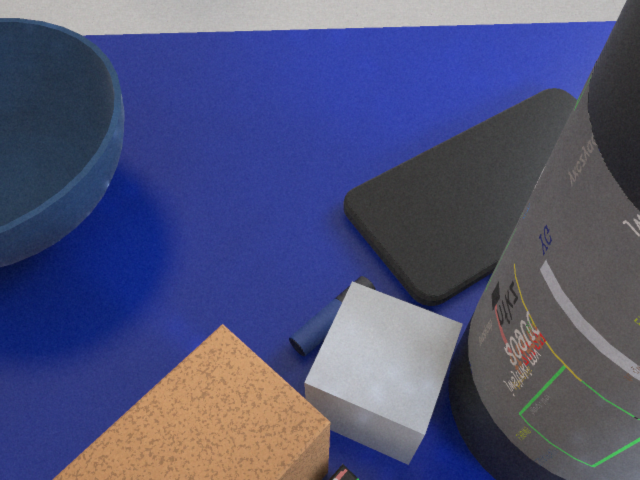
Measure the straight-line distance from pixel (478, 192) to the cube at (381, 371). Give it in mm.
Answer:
125 mm.
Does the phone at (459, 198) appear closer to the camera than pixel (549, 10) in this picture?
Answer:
Yep.
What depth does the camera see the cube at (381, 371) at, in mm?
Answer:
204 mm.
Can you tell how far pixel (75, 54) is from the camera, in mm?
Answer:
291 mm.
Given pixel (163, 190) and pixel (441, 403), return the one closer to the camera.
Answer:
Pixel (441, 403).
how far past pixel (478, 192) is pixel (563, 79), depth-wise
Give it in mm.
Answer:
56 mm.
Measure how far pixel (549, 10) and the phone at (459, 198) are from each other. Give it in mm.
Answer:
1277 mm.
